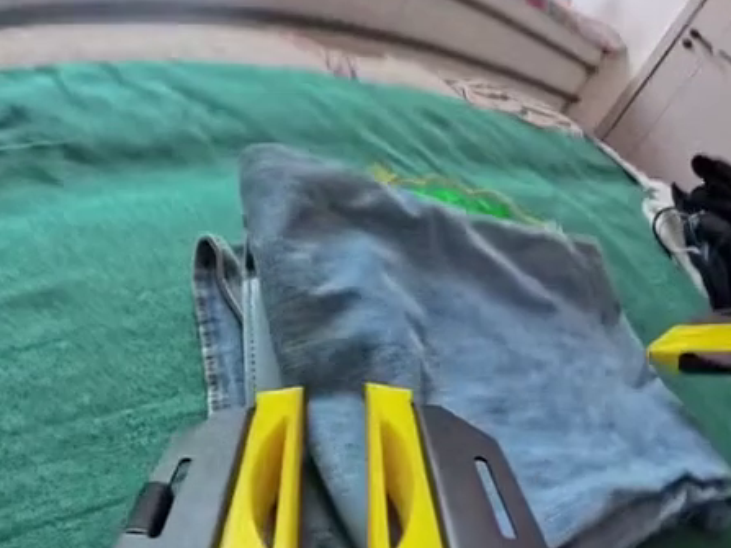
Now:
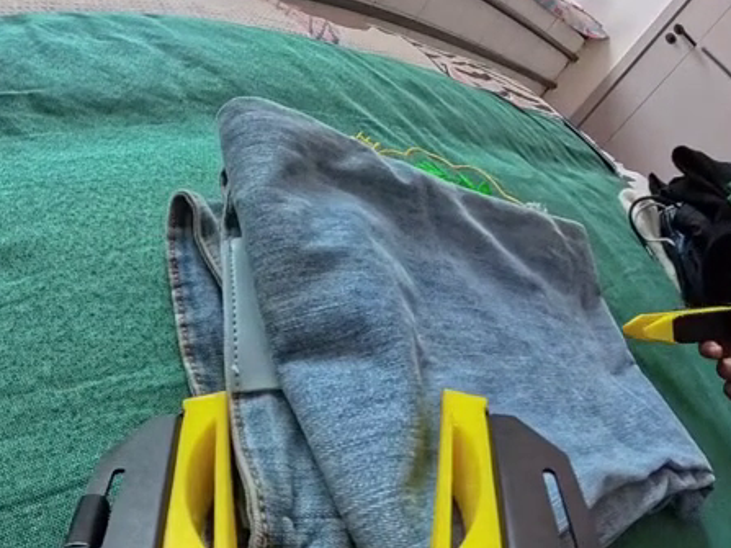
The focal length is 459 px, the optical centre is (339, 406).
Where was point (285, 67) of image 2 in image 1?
[303, 106]
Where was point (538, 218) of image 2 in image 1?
[551, 238]
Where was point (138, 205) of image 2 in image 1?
[167, 247]
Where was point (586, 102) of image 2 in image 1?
[609, 113]
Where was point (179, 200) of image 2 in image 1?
[203, 243]
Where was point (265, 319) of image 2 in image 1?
[280, 362]
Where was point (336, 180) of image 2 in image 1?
[348, 219]
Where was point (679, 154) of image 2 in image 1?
[698, 162]
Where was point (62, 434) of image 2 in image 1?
[100, 458]
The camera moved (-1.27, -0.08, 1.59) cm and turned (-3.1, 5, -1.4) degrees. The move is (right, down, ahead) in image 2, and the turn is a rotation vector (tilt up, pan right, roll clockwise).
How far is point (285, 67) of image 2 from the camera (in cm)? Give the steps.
Match in image 1: (303, 106)
Lens distortion: too large to triangulate
Depth by eye ~ 39.3 cm
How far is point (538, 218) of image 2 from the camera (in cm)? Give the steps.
Match in image 1: (551, 238)
Lens distortion: too large to triangulate
Depth by eye ~ 35.4 cm
